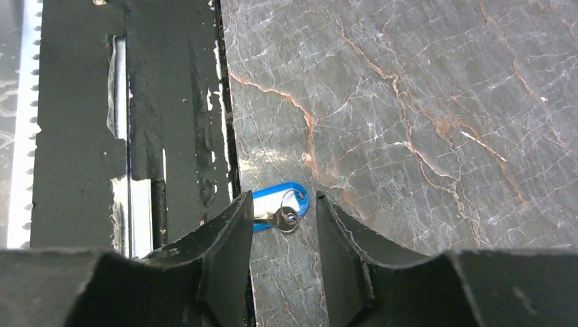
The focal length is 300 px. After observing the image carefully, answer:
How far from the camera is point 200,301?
0.057m

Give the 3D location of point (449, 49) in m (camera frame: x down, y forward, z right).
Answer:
(-0.082, 0.207, 0.115)

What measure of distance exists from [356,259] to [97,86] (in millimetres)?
194

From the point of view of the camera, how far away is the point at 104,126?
180 millimetres

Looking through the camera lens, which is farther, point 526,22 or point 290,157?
point 526,22

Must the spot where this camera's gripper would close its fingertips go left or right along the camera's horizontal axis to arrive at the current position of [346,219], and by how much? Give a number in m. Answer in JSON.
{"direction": "right", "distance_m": 0.023}

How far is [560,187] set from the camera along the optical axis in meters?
0.186

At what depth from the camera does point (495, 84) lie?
202mm

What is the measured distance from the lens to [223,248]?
0.260 ft

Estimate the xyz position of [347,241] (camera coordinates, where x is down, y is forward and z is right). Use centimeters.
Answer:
(2.2, 8.4, 1.7)

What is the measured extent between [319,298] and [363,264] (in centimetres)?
11.8

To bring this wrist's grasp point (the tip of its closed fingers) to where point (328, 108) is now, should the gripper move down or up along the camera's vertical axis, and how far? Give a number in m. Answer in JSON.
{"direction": "up", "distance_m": 0.053}

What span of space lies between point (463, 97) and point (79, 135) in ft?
0.814

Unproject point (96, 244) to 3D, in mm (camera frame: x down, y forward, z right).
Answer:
(45, 164, -107)

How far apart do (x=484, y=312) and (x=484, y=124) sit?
203 mm

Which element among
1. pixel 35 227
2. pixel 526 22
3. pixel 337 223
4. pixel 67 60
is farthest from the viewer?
pixel 526 22

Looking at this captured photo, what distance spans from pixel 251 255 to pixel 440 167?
0.129 m

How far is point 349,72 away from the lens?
0.199 meters

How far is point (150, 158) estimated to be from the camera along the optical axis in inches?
7.04

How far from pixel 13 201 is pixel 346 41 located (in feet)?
0.750

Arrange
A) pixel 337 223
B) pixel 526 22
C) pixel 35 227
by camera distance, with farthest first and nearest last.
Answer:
1. pixel 526 22
2. pixel 35 227
3. pixel 337 223

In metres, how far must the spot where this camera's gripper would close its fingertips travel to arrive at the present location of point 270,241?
0.036

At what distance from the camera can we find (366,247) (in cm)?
8.0

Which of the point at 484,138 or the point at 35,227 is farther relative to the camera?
the point at 484,138

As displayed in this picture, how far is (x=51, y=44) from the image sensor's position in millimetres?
191

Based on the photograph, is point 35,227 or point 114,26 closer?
point 35,227

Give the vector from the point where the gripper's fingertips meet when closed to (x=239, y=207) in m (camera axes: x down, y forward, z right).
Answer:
(0.000, -0.032, -0.018)
